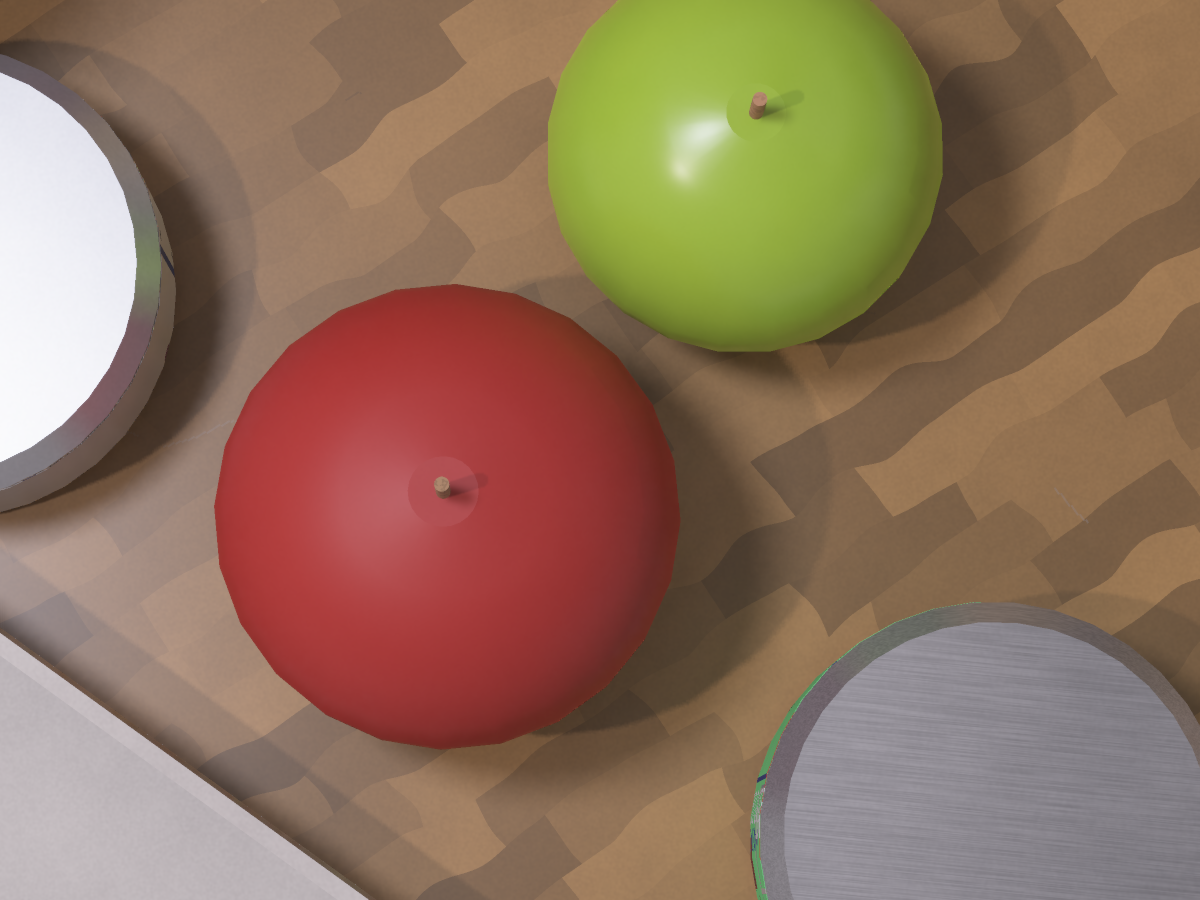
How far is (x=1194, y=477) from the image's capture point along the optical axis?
65.6cm

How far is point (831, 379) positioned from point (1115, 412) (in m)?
0.055

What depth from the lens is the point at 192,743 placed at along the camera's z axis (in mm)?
646

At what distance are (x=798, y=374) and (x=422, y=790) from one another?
0.351 ft

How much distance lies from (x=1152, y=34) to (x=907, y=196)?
0.088 meters

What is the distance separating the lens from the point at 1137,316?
660mm

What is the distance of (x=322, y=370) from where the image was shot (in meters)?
0.589

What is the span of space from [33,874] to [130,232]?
12.2 cm

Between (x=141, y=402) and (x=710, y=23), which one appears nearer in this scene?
(x=710, y=23)

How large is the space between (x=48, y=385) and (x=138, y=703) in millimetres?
67

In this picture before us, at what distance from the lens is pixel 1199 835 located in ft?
2.009

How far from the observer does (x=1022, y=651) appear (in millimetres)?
616

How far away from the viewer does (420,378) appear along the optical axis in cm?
58.2

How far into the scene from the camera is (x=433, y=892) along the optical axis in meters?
0.643

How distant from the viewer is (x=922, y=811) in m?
0.612

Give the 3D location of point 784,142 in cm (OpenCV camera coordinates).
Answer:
(3.2, -5.3, 59.5)

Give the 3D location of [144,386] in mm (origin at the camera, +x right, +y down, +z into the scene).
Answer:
(-85, -12, 638)

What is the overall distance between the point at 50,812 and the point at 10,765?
1.2cm

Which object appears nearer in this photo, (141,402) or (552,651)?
(552,651)

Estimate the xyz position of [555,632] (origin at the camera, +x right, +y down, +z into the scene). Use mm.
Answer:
(-8, 31, 584)

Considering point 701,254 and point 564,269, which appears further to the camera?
point 564,269
